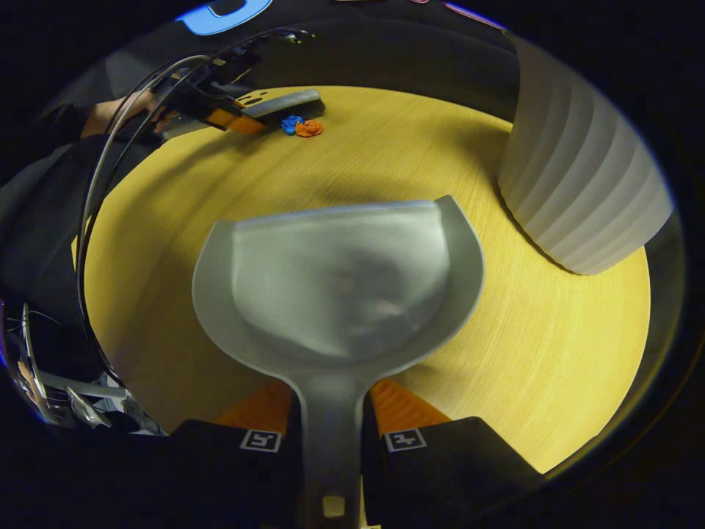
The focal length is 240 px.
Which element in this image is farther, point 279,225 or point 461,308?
point 279,225

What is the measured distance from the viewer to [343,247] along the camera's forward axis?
0.584 ft

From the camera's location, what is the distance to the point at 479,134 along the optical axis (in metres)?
0.277

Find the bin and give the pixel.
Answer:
(579, 191)

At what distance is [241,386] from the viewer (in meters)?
0.146

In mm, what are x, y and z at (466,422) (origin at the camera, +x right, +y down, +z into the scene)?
(47, 68, 64)

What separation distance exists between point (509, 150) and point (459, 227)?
11.1cm

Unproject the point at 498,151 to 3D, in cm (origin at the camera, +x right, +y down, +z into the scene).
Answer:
(21.5, -18.4, 25.4)

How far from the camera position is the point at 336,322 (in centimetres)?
15.6

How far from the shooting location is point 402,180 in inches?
9.01

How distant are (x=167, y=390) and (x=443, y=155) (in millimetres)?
425

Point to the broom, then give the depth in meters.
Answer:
(285, 103), 0.258 meters

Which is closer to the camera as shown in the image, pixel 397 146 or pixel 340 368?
pixel 340 368

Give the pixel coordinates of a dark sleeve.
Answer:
(42, 213)

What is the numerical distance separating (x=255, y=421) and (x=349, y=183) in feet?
0.777

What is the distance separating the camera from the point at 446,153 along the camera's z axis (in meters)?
0.250

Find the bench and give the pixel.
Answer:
[549,353]

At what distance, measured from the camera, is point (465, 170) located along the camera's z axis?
0.234 metres

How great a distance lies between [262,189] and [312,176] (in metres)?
0.059

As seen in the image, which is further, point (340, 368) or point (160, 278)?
point (160, 278)

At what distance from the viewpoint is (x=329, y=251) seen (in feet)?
0.583
